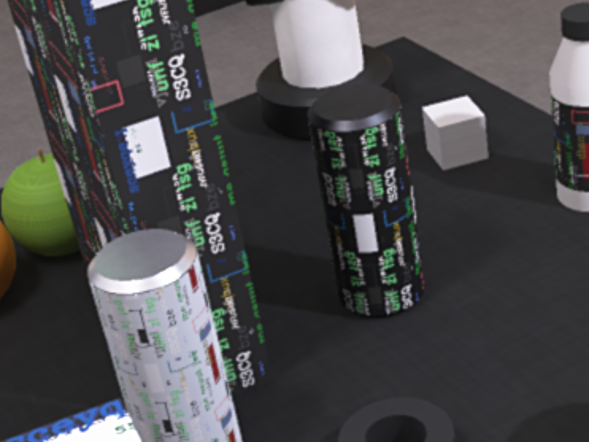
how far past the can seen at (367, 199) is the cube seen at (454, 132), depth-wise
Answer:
0.173 m
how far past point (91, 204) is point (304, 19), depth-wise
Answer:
0.206 m
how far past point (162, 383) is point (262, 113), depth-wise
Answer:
0.374 m
